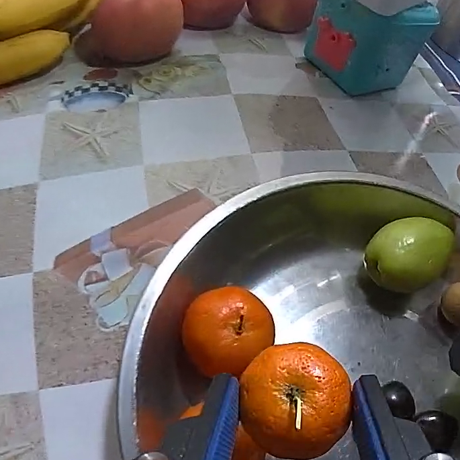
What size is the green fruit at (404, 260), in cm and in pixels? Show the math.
Real size ~ 4.2 cm
Edge pixels: (393, 291), (420, 217)
Apparent size = sqrt((420 - 393)**2 + (291 - 217)**2) = 79 px
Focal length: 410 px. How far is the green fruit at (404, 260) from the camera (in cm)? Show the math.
Distance = focal length * real size / apparent size = 410 * 4.2 / 79 = 21.8 cm
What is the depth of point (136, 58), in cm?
26.7
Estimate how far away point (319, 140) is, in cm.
27.2
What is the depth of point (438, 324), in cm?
22.5
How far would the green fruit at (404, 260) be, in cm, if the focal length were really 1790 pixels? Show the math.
Distance = focal length * real size / apparent size = 1790 * 4.2 / 79 = 95.2 cm
